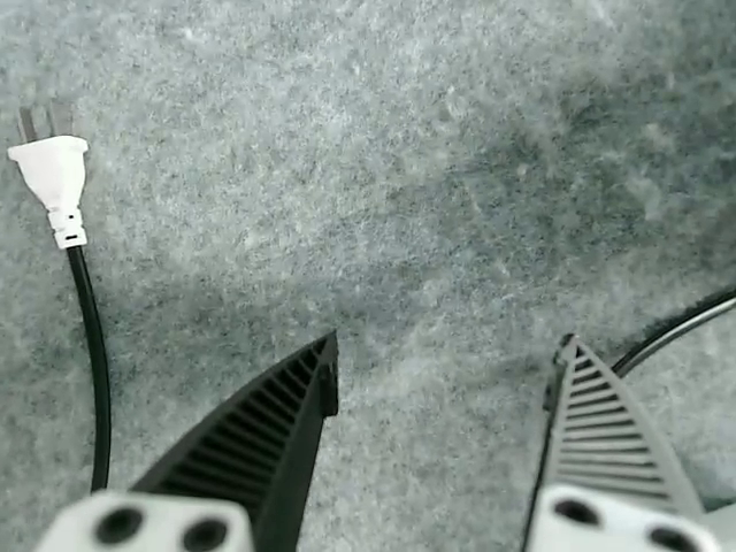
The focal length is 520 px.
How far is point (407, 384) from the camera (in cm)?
17.8
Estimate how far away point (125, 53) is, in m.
0.191
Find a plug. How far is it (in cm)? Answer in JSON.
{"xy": [50, 161], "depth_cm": 18.5}
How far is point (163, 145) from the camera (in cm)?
18.9
